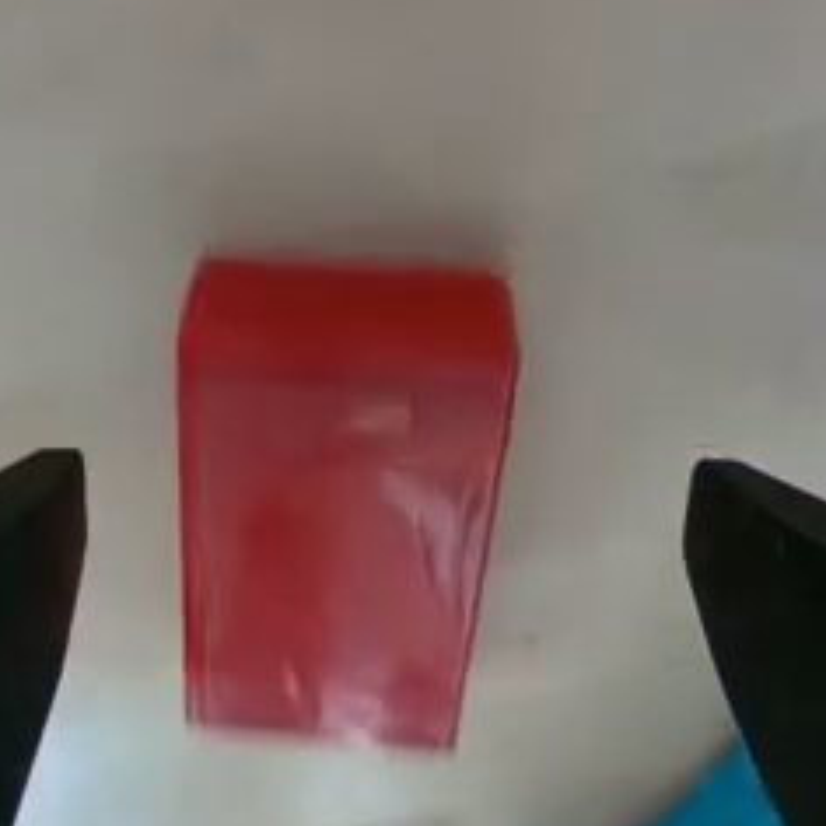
1. Set the gripper width for the red block: how wide is it? In cm, please.
3.3
2. longest dimension the red block
In cm, please.
5.7
3. Say the depth of the red block. In cm, please.
12.0
